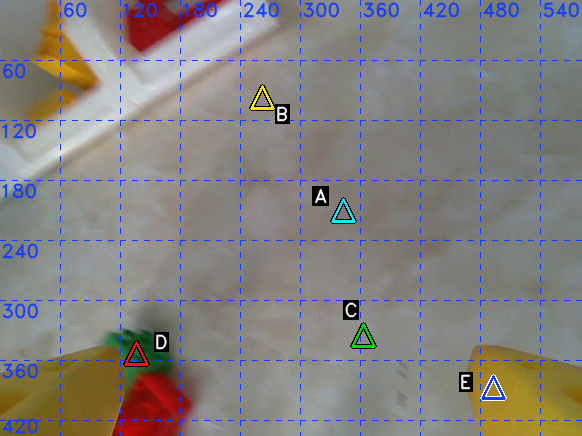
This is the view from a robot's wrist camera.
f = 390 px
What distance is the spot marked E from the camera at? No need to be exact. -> about 8 cm
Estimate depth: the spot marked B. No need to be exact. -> about 28 cm
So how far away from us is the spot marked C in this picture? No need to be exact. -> about 20 cm
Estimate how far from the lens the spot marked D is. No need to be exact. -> about 23 cm
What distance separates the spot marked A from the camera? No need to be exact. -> about 23 cm
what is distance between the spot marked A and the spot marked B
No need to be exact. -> about 11 cm
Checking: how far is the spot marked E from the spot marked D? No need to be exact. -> about 20 cm
